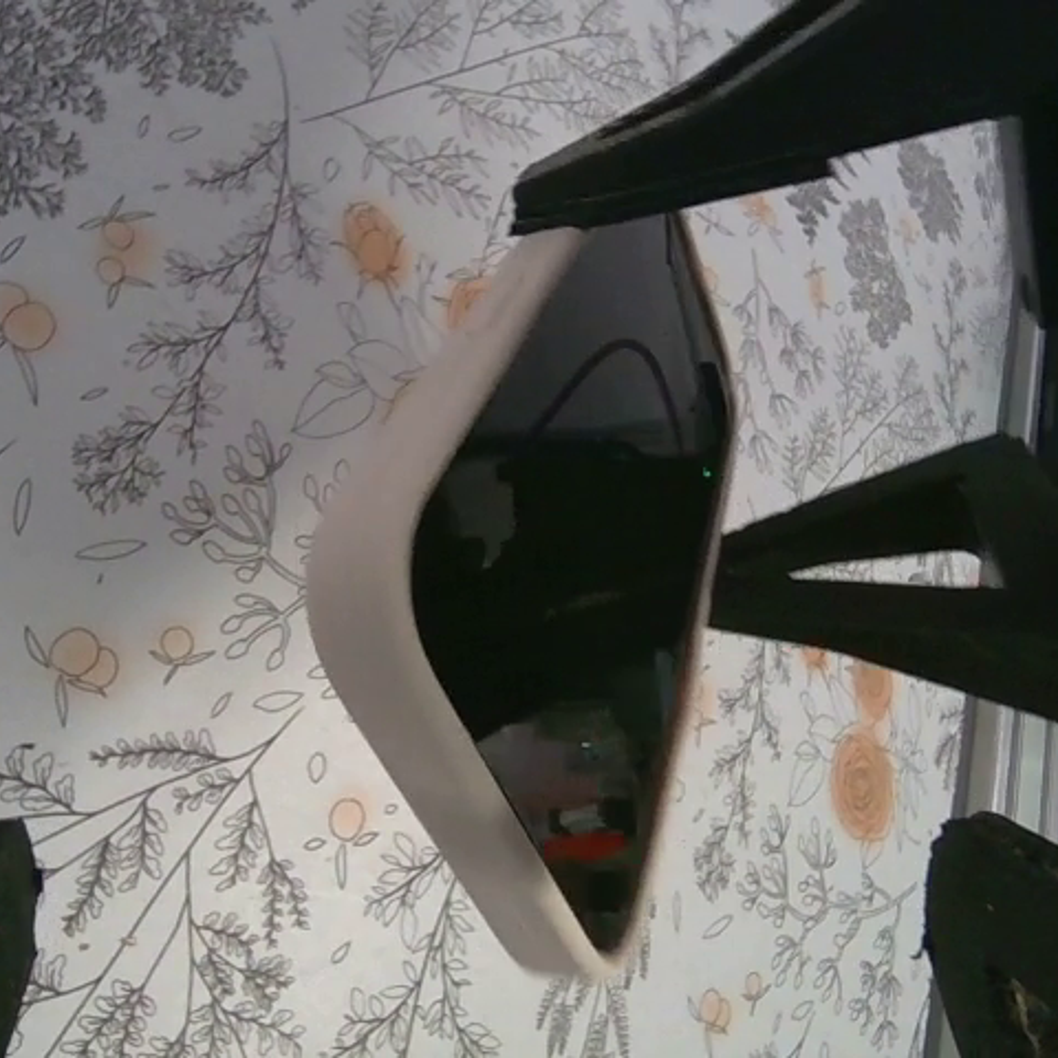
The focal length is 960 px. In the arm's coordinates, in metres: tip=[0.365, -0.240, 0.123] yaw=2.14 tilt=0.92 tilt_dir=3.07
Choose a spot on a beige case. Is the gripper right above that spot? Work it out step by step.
Beige case: pixel (362, 618)
Where the gripper would land: (122, 828)
Error right in the image ≈ -0.005 m (measured parallel to the ground, though from here the point appears right of the landing spot)
Error up in the image ≈ 0.027 m
Image right, in the arm's axes = (cos(yaw), sin(yaw)) = (cos(2.14), sin(2.14)) = (-0.539, 0.842)
Image up, in the arm's axes = (-sin(yaw), cos(yaw)) = (-0.842, -0.539)
Move = error right × image right + error up × image up = -0.005 × (-0.539, 0.842) + 0.027 × (-0.842, -0.539) = (-0.020, -0.019) m
New position = tip + move = (0.365, -0.240) + (-0.020, -0.019) = (0.345, -0.259) m
Distance to move = √((-0.020)² + (-0.019)²) = 0.028 m
Lined up (within 0.02 m)? 0.028 ≥ 0.02, so no
